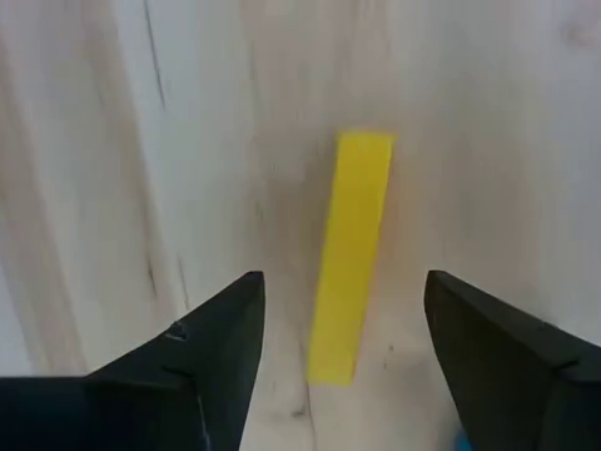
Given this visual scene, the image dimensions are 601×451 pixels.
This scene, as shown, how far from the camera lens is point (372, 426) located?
0.15 m

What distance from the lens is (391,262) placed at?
5.38 inches

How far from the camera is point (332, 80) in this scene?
129mm

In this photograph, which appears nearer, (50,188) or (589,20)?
(589,20)

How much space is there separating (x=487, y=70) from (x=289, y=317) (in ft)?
0.34

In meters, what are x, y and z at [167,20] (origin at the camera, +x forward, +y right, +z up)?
(0.135, -0.044, 0.068)

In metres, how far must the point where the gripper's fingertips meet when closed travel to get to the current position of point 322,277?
0.02

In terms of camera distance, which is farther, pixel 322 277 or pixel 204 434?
pixel 322 277

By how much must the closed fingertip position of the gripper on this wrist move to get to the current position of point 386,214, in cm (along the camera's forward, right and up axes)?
(2.5, 1.3, 2.1)

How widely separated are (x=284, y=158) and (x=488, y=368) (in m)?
0.09

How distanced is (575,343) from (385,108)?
8.6 cm

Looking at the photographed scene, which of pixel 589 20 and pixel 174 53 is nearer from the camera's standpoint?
pixel 589 20

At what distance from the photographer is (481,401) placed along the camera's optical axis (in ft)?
0.26

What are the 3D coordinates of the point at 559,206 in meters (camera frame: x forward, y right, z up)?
(0.124, 0.081, 0.006)

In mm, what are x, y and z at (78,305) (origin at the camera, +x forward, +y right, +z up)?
(162, -87, -31)

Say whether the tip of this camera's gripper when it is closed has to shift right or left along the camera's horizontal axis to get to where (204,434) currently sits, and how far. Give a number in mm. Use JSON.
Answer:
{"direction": "left", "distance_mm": 29}

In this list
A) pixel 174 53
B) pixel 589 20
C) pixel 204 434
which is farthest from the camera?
pixel 174 53

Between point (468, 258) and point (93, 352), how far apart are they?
14.7 centimetres

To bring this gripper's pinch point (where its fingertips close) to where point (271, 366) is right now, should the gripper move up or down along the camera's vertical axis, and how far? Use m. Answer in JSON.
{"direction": "down", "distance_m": 0.034}

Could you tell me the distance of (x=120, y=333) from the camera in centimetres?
16.1

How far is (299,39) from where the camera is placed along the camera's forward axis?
0.13 meters

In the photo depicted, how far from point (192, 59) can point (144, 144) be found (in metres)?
0.03

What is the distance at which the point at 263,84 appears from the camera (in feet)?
0.44

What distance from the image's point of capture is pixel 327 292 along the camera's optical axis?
0.13 meters

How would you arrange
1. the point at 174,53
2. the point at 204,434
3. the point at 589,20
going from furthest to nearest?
the point at 174,53
the point at 589,20
the point at 204,434

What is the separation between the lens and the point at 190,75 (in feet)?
0.45

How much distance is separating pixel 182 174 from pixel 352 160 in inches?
2.40
